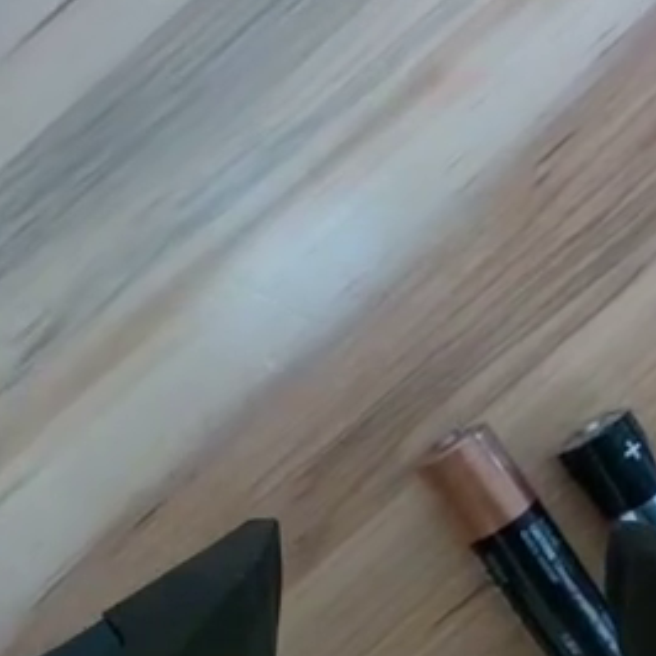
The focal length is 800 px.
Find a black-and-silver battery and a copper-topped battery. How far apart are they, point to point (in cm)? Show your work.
Black-and-silver battery: at (612, 462), depth ≈ 13.0 cm
Copper-topped battery: at (469, 469), depth ≈ 13.2 cm
Gap in the image plane ≈ 2.3 cm
Depth gap = 13.2 − 13.0 = 0.2 cm
Total distance = √(gap in the image plane² + depth gap²) = √(2.3² + 0.2²) = 2.3 cm
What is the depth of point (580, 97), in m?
0.13
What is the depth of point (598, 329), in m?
0.13
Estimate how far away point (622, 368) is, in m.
0.13
